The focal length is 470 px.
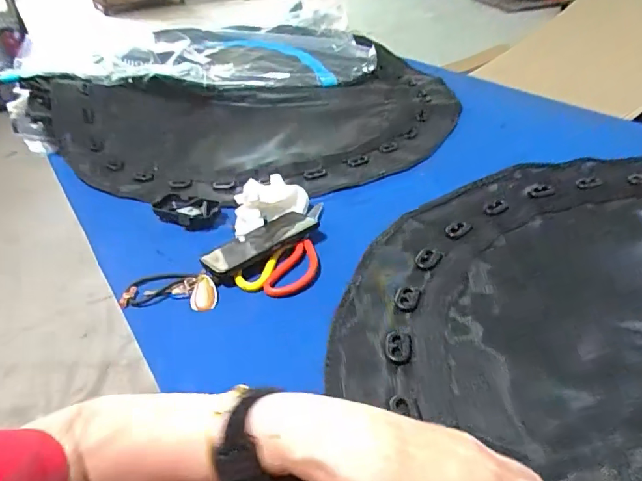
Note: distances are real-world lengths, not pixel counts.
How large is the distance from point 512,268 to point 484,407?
0.683 feet

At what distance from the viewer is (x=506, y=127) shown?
3.401 feet

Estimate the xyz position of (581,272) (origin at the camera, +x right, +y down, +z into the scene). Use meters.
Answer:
(0.322, 0.040, 0.580)

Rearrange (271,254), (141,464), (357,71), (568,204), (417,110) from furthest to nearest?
(357,71)
(417,110)
(568,204)
(271,254)
(141,464)

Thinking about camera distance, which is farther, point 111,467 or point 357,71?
point 357,71

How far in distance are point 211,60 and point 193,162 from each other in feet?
1.691

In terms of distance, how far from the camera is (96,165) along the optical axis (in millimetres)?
950

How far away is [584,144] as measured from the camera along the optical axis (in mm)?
1029

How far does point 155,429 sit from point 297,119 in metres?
0.862

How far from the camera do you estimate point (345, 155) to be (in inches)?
34.97

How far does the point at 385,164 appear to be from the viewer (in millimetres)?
872

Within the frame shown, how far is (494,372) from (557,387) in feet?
0.187

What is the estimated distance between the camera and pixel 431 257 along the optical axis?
2.041 feet

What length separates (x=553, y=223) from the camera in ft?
2.210

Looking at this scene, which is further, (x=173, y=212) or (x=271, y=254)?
(x=173, y=212)

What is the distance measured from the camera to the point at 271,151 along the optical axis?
91.9cm

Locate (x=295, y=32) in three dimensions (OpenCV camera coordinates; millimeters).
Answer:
(-71, -592, 1332)

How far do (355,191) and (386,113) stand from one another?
13.33 inches

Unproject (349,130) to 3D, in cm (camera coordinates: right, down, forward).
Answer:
(6.1, -23.2, 99.1)

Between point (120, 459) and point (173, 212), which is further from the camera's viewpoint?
point (173, 212)

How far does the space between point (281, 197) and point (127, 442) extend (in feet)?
1.469

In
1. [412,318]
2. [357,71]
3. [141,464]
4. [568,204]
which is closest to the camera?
[141,464]

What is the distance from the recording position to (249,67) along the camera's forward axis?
1.259 metres
